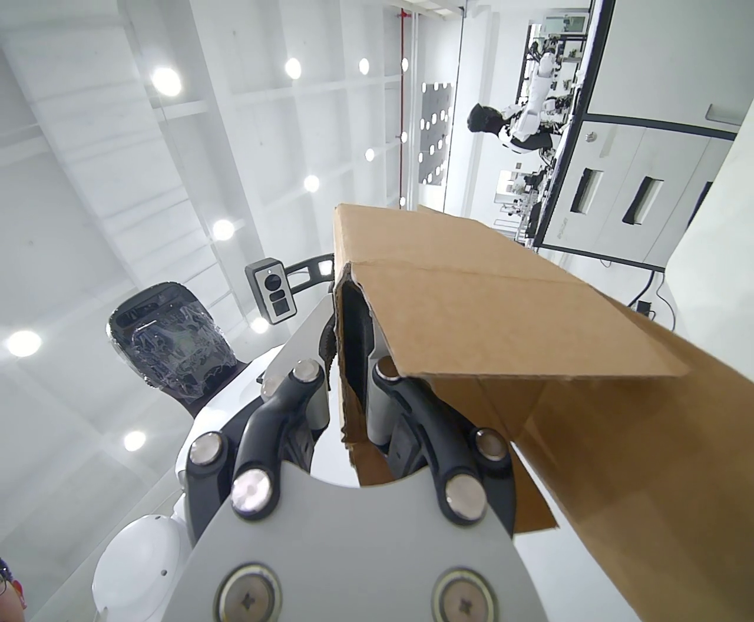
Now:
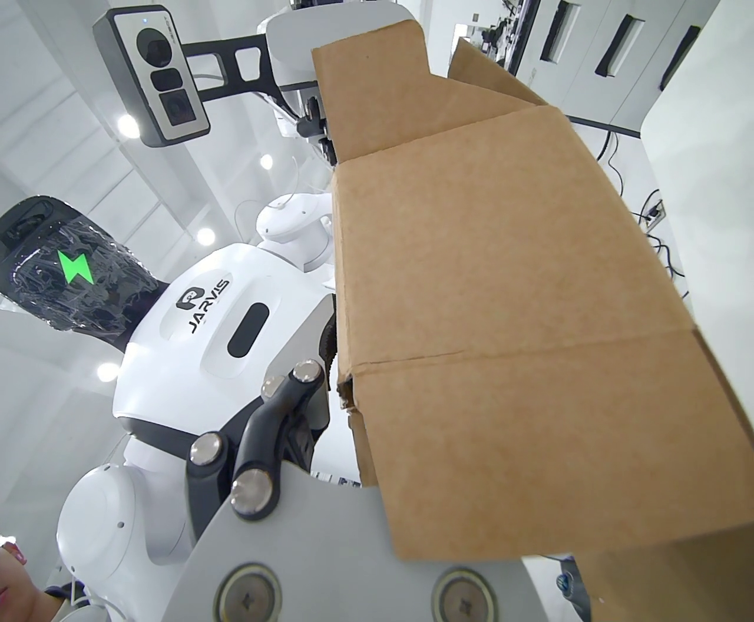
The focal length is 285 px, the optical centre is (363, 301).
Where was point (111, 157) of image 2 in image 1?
[201, 251]
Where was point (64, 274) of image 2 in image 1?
[174, 342]
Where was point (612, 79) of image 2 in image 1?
[639, 226]
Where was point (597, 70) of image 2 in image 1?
[624, 219]
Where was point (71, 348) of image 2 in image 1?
[111, 409]
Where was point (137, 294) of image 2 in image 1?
[220, 367]
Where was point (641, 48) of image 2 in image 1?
[662, 201]
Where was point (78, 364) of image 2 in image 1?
[112, 429]
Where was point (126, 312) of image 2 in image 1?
[208, 380]
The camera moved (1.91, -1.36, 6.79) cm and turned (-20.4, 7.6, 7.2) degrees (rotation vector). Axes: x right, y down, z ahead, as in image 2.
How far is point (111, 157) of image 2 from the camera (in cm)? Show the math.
Same point in image 1: (201, 251)
Lens distortion: too large to triangulate
Estimated depth: about 293.1 cm
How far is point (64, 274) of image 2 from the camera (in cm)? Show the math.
Same point in image 1: (174, 342)
Lens distortion: too large to triangulate
Estimated depth: about 35.1 cm
